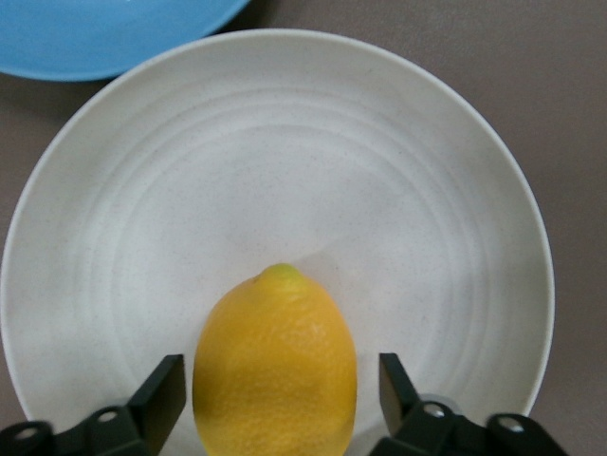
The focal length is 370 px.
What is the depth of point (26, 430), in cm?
9.8
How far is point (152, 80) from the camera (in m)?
0.138
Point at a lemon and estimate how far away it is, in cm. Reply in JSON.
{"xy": [276, 365], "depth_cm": 12.7}
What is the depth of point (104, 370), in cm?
16.2
